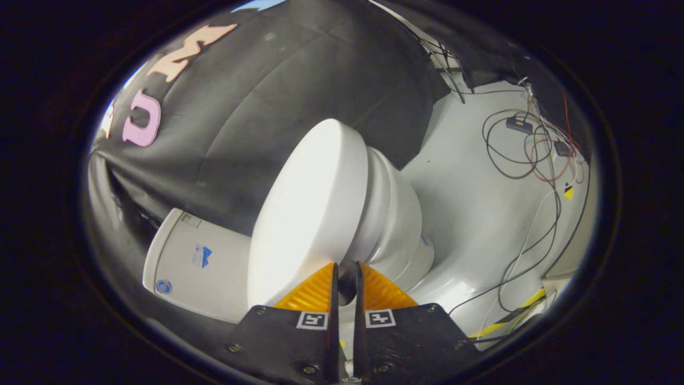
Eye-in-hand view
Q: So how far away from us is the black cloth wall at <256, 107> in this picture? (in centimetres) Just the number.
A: 45.2
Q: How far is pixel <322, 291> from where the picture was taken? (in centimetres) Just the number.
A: 9.7
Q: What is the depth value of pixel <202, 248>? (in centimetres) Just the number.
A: 34.7
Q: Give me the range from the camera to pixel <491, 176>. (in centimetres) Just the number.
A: 37.8
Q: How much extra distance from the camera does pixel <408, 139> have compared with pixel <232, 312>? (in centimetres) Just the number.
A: 41.3
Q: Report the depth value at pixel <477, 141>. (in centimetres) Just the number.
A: 45.9
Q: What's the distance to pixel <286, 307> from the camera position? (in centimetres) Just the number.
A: 7.7
